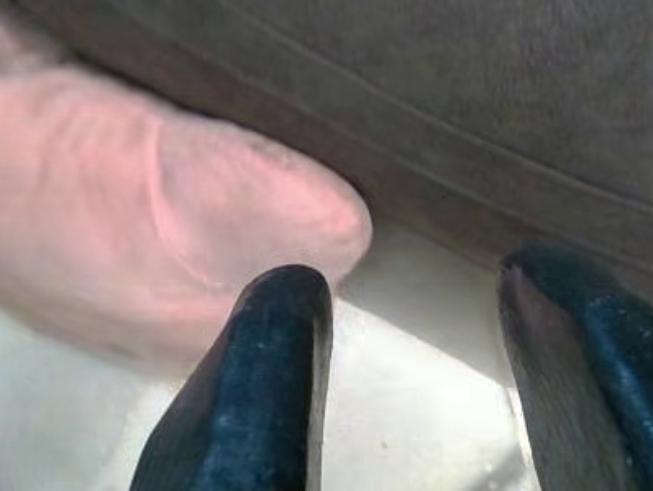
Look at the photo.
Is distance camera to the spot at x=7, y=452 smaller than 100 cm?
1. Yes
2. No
1
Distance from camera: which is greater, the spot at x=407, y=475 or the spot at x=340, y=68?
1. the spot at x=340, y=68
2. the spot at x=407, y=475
2
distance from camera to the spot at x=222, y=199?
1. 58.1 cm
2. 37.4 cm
2
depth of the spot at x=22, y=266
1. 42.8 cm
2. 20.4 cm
1
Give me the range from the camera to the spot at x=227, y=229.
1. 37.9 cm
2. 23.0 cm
1
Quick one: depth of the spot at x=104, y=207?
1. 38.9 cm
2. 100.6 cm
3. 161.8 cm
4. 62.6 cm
1
